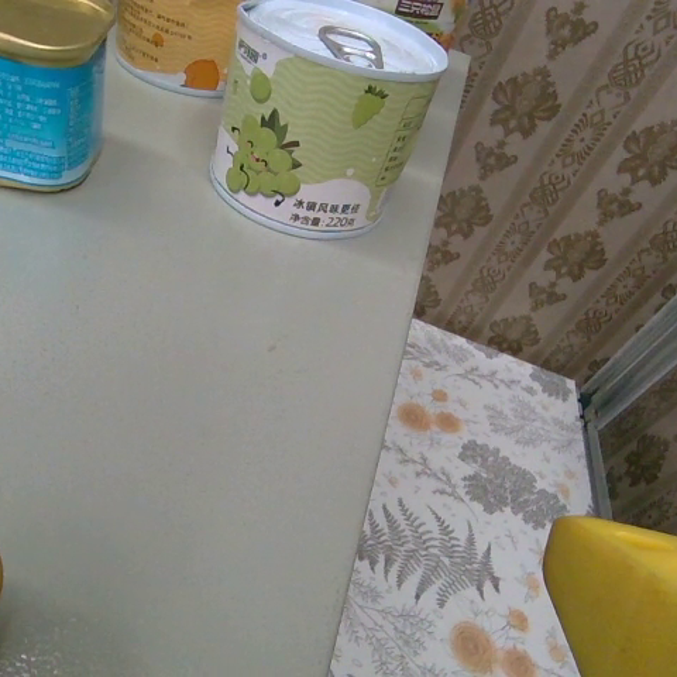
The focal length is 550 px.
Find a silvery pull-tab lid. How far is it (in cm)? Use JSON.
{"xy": [344, 50], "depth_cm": 17.5}
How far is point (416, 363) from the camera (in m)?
0.690
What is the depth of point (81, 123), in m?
0.176
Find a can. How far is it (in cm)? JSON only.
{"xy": [333, 78], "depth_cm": 16.4}
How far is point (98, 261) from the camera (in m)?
0.169
